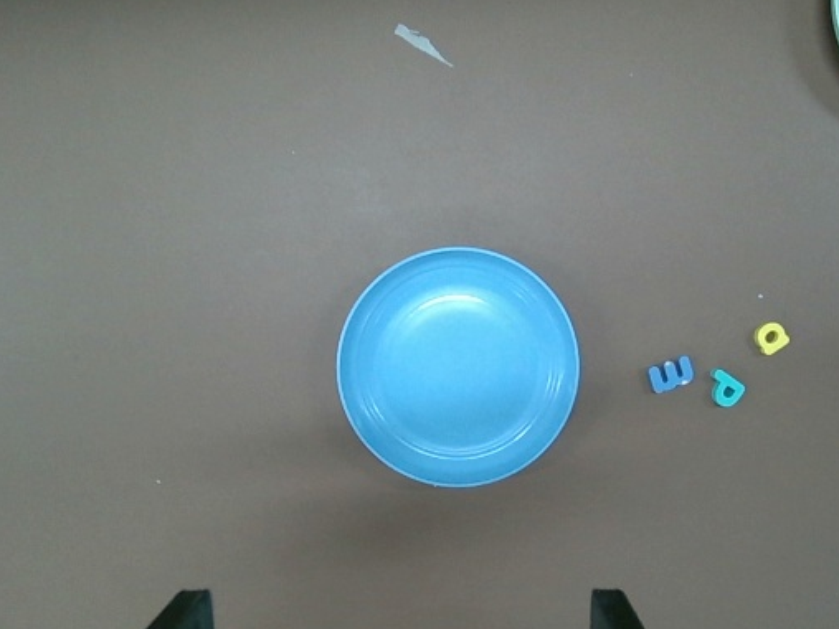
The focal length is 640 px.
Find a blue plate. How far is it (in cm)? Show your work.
Location: (459, 368)
Edges: (336, 368), (578, 368)
Apparent span = 578 - 336 = 242 px
Real span ≈ 19.8 cm
Distance = focal length * real span / apparent span = 640 * 19.8 / 242 = 52.4 cm
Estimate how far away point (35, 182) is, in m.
0.522
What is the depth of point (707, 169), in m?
0.532
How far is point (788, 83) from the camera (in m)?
0.526
